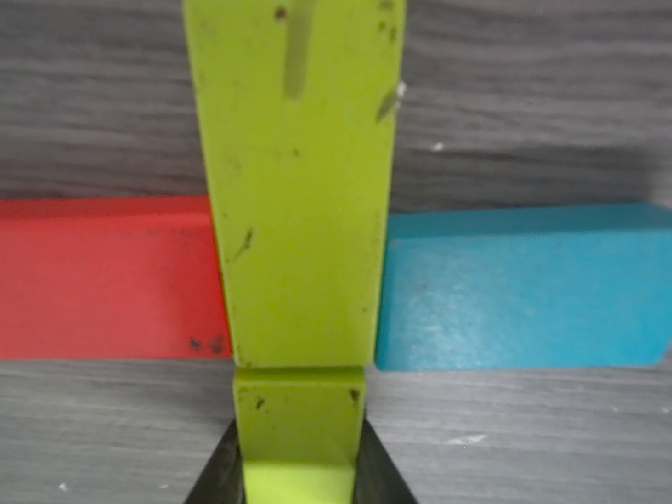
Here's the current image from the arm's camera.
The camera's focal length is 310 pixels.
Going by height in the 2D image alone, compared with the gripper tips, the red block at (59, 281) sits higher.
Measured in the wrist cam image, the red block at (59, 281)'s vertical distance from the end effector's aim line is 2.3 inches up.
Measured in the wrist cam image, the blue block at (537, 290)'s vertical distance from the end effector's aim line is 2.3 inches up.
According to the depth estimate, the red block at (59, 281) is 2.3 inches from the camera.
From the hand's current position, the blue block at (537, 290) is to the right.
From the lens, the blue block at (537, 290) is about 2.3 inches away.
